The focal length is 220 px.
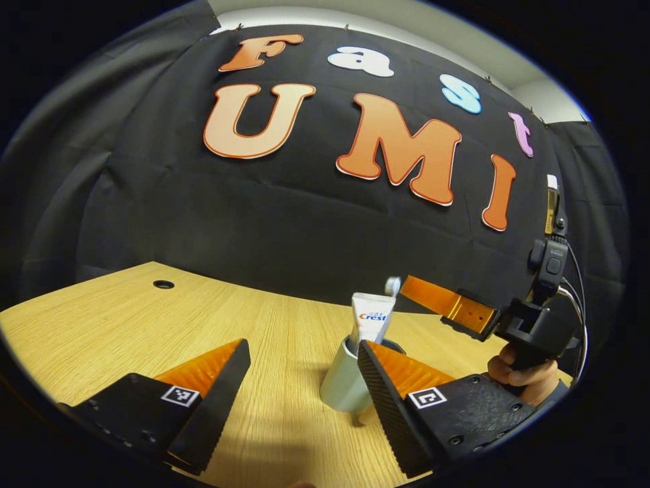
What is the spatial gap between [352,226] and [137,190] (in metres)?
0.703

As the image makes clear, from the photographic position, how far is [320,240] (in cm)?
60.6

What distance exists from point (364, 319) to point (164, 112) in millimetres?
850

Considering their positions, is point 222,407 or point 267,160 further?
point 267,160

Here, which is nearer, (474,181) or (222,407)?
(222,407)

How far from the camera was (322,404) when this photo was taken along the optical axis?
217 mm

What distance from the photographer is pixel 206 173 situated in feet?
1.707

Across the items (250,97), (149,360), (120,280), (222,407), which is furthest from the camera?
(250,97)

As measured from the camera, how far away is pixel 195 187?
1.717ft

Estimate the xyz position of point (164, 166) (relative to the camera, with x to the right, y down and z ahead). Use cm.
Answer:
(-48.1, -27.9, 48.7)

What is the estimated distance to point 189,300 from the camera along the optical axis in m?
0.399

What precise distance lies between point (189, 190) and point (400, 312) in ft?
2.687

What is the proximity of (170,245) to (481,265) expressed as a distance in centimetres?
107.2

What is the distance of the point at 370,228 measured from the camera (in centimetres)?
61.5

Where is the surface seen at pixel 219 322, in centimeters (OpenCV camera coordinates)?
(-20.1, 17.3, 35.9)

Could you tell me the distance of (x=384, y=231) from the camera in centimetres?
62.3

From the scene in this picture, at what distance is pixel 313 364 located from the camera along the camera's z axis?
314mm

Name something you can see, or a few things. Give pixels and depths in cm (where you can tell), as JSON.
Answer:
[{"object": "toothpaste", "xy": [372, 318], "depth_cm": 21.1}, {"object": "table", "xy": [105, 332]}, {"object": "cup", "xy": [342, 386], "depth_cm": 20.8}, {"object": "toothbrush", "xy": [392, 284]}]
